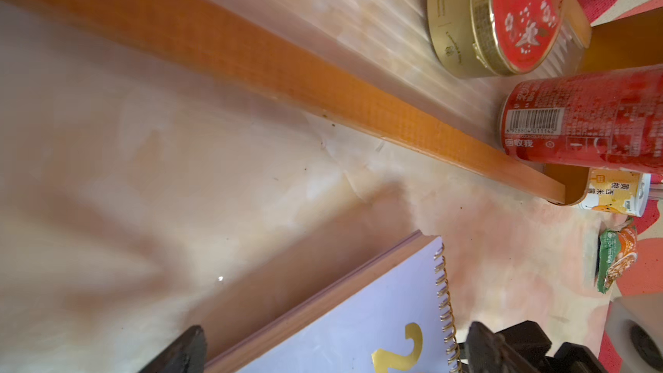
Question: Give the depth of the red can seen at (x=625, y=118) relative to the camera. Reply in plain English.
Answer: The range from the camera to the red can is 161 millimetres.

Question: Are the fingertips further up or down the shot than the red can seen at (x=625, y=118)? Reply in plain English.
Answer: The fingertips are further down in the shot.

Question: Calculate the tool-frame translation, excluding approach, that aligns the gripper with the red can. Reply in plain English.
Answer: The end effector points straight at the red can after shifting 183 millimetres to the right and 52 millimetres up.

